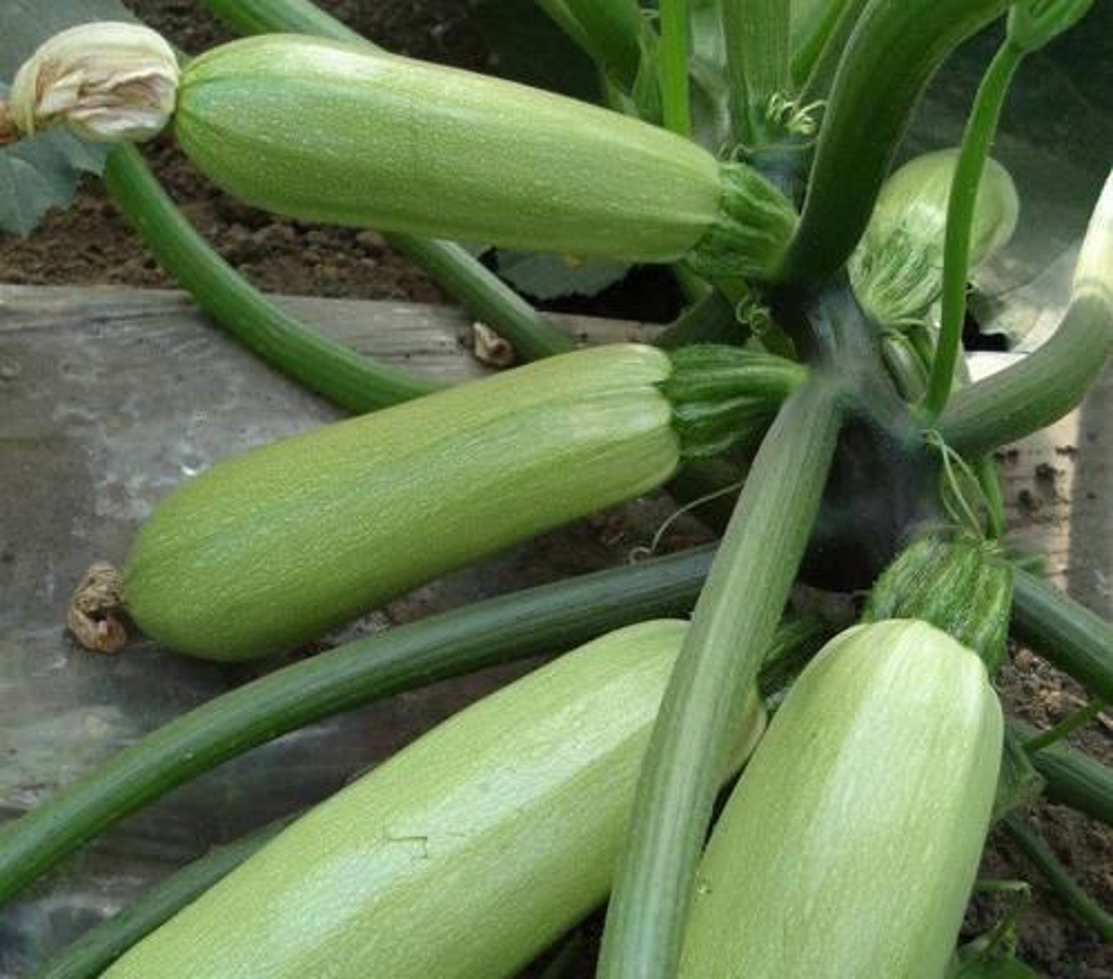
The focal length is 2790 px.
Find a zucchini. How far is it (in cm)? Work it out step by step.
Position in the image: (430, 492)
Endpoints: (130, 599), (791, 366)
Span in pixels = sqrt((791 - 130)^2 + (599 - 366)^2) = 701 px
Real span: about 25.0 cm
Distance from the camera = focal length * real span / span in pixels = 2790 * 25.0 / 701 = 99.5 cm
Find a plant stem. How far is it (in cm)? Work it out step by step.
Position in the image: (964, 223)
Endpoints: (929, 423), (1005, 45)
Span in pixels = sqrt((1005 - 929)^2 + (423 - 45)^2) = 386 px
Real span: about 12.9 cm
Distance from the camera = focal length * real span / span in pixels = 2790 * 12.9 / 386 = 93.2 cm
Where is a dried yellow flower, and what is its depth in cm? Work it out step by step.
Position in the image: (96, 83)
Endpoints: (10, 96), (176, 74)
Span in pixels = sqrt((176 - 10)^2 + (96 - 74)^2) = 167 px
Real span: about 5.5 cm
Distance from the camera = focal length * real span / span in pixels = 2790 * 5.5 / 167 = 91.9 cm
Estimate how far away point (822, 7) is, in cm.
113.3
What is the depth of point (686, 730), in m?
0.830
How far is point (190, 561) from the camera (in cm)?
100.5
